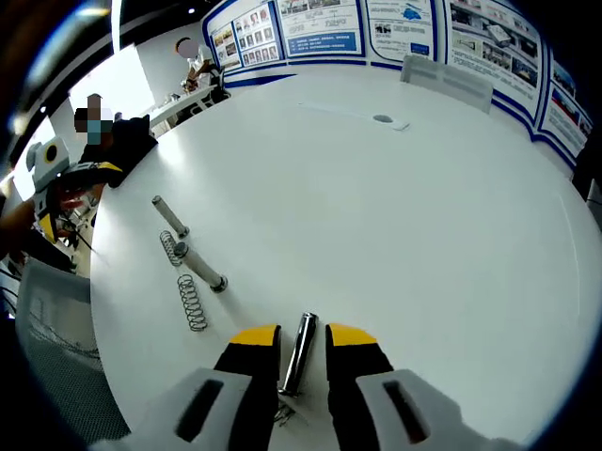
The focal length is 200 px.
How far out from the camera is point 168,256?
176 millimetres

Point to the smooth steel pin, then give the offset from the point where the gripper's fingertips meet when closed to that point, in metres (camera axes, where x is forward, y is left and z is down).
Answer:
(301,352), offset (-0.016, 0.006, 0.015)

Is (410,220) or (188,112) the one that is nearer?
(410,220)

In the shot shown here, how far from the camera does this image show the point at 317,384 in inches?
3.98

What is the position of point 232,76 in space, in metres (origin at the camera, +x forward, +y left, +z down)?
(2.899, 1.447, -3.147)

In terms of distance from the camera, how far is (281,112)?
0.395 meters

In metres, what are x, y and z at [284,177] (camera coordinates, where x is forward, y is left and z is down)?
(0.232, 0.024, -0.066)

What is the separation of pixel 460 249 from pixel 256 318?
7.34 inches

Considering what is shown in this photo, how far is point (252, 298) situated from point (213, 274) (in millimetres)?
36

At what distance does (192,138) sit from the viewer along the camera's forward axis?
1.321ft

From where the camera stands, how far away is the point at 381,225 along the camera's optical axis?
0.558 feet

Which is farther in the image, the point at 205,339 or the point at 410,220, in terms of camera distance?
the point at 410,220

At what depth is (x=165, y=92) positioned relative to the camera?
8.295ft

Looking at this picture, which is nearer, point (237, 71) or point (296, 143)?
point (296, 143)

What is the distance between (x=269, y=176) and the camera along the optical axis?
23.7cm

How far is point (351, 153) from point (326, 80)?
24.87 inches

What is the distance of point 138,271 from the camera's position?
0.175 meters

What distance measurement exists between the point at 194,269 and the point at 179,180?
23.2cm
